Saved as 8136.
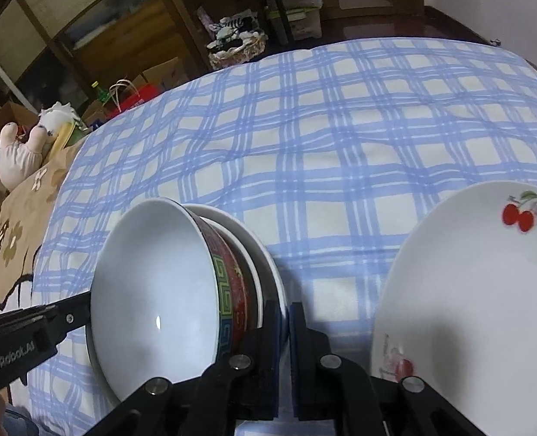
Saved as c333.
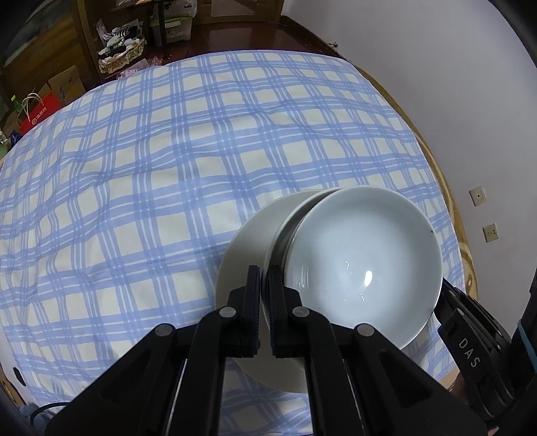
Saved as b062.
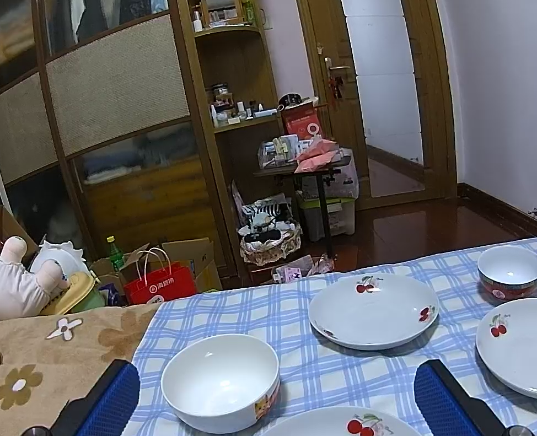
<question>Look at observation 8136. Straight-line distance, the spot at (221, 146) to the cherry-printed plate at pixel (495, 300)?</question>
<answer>0.279 m</answer>
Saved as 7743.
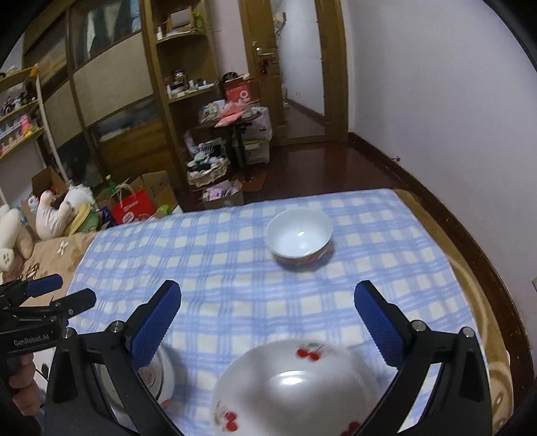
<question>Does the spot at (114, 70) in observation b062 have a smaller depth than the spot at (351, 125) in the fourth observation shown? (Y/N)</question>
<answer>Y</answer>
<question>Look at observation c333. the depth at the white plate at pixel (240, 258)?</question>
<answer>0.158 m</answer>
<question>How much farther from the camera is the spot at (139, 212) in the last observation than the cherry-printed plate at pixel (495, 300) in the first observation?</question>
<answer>0.868 m</answer>
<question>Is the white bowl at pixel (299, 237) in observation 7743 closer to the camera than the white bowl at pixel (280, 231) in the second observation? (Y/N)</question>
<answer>N</answer>
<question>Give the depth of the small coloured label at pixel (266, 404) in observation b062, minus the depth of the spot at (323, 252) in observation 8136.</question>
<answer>0.127 m</answer>
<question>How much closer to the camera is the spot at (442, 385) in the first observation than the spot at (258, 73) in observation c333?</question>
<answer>0.168 m</answer>
